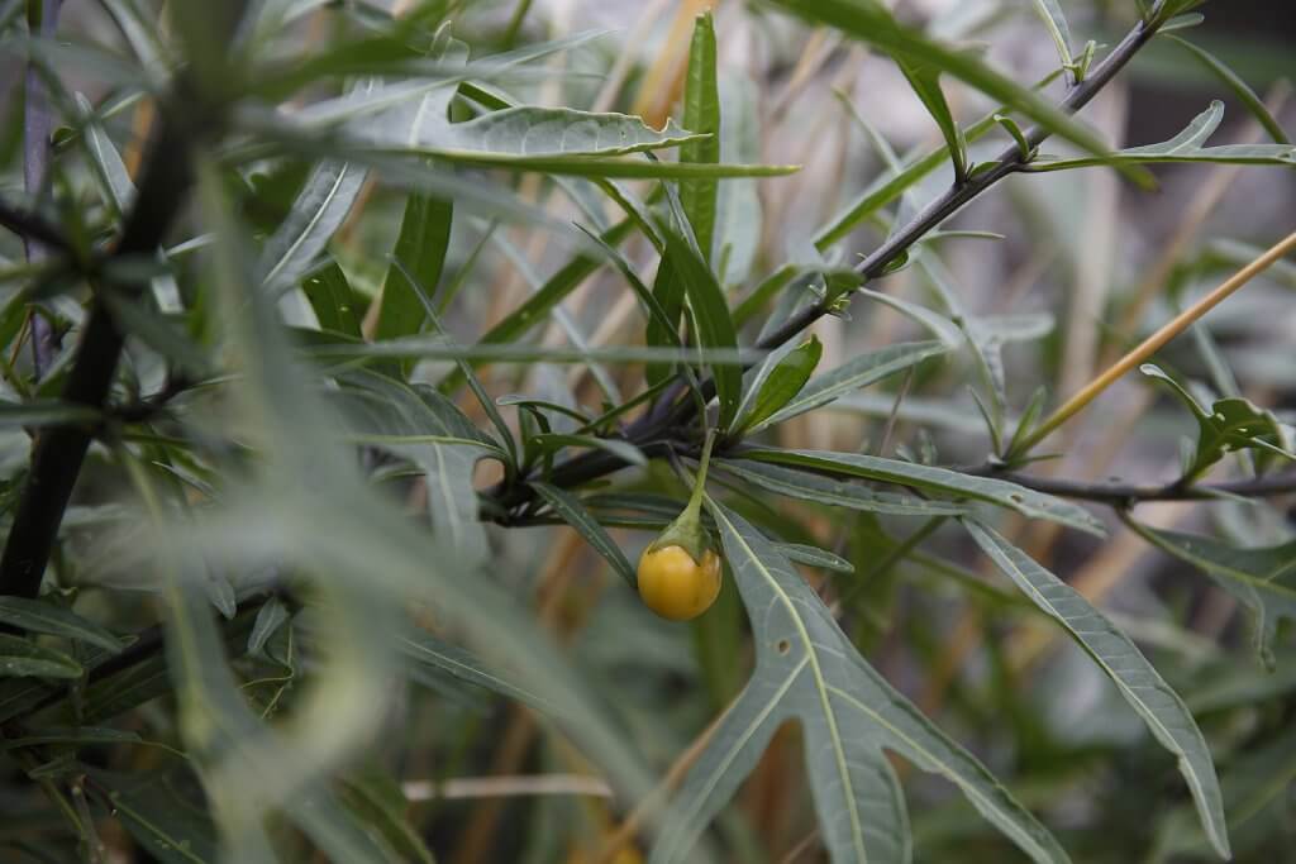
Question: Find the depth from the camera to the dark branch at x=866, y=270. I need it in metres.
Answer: 0.348 metres.

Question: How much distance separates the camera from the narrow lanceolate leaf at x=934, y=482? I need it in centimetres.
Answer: 33.2 centimetres.

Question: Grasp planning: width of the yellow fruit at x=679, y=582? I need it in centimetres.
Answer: 1.7 centimetres.

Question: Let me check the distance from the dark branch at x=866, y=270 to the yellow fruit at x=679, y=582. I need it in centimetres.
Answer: 8.0 centimetres.

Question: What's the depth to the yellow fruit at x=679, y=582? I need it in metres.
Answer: 0.330 metres.

